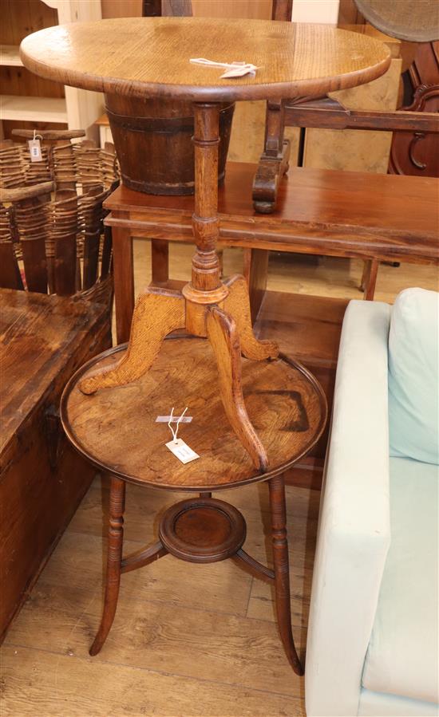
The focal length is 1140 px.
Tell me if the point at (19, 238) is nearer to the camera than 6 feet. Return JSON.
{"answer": false}
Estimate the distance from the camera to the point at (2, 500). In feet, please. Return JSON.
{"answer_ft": 7.8}
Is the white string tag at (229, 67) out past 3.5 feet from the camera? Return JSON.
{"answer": true}
